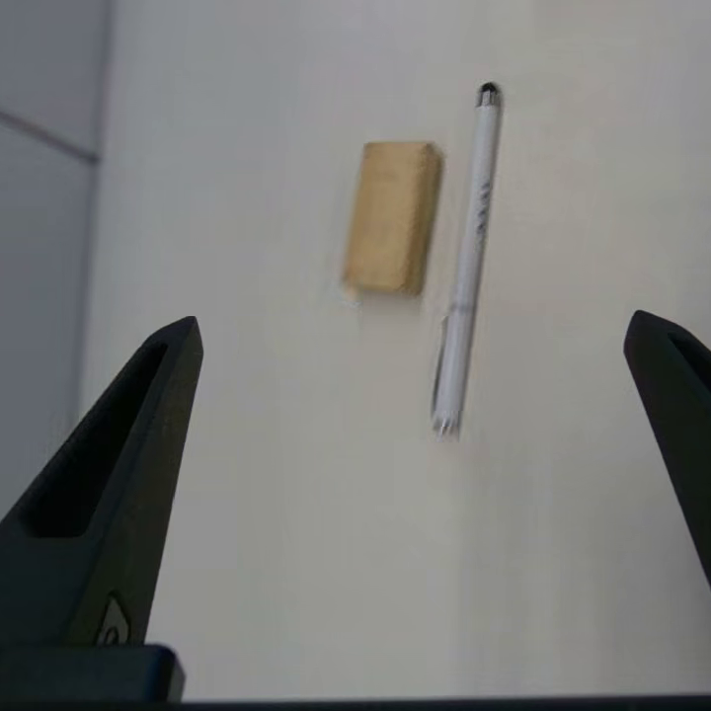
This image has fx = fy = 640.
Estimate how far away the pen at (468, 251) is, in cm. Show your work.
Actual size ≈ 14.9 cm
Edge pixels: (443, 435), (492, 83)
Size in pixels = √((492 - 443)² + (435 - 83)²) = 355 px
Distance from the camera = focal length × actual size / size in pixels = 640 × 14.9 / 355 = 26.9 cm
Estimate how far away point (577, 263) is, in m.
0.24
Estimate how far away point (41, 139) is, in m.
0.33
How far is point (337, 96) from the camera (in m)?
0.30
